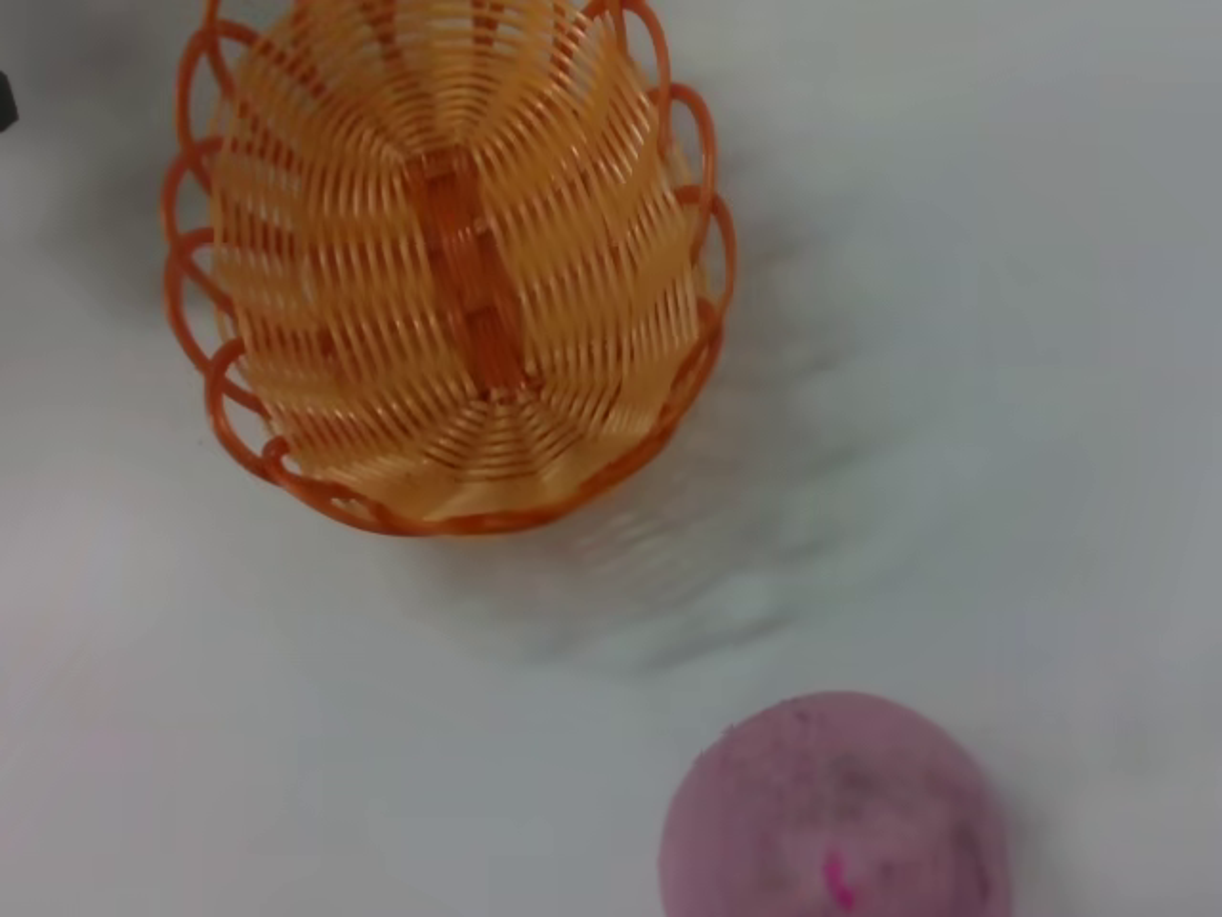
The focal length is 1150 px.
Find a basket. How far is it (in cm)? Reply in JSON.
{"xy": [468, 306], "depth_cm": 29.1}
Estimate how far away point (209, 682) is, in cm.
26.5
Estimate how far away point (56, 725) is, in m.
0.265
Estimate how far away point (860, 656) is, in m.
0.253
